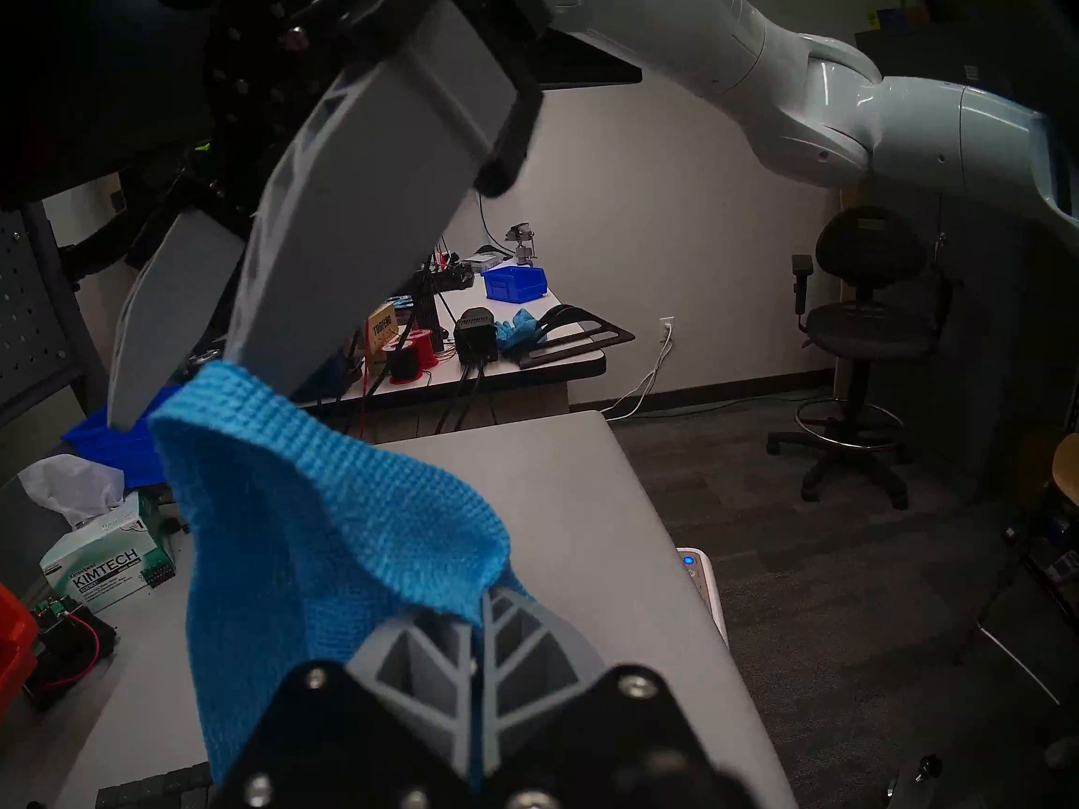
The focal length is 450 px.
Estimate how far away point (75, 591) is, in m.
0.402
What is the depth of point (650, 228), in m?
2.018
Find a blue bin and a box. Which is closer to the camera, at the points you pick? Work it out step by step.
Blue bin: pixel (514, 282), depth ≈ 123.8 cm
Box: pixel (115, 556), depth ≈ 42.1 cm
Compare the depths: 42.1 < 123.8
Closer: box
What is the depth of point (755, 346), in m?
2.345
